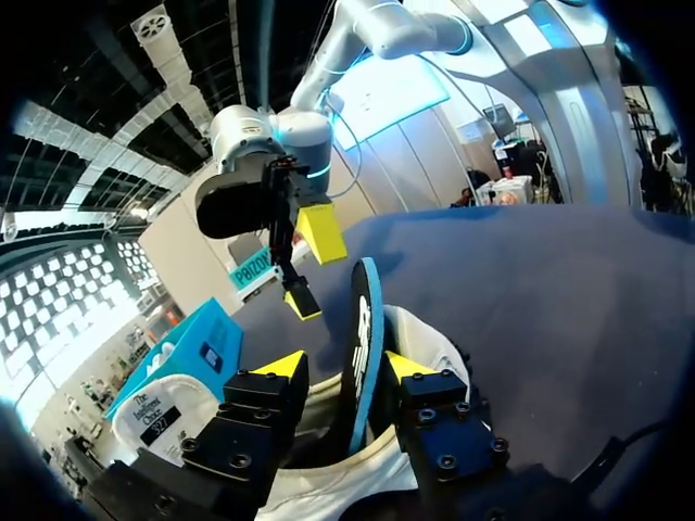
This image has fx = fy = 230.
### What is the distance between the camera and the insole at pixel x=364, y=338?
Looks like 10.4cm.

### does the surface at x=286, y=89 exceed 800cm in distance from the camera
no

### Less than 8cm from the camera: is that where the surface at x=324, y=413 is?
no

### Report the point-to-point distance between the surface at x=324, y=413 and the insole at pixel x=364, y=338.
I'd say 8.2cm.

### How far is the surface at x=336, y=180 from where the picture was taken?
About 204.3cm.

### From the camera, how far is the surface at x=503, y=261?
Close to 26.7cm.

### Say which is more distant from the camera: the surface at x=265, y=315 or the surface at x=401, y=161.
The surface at x=401, y=161 is further away.

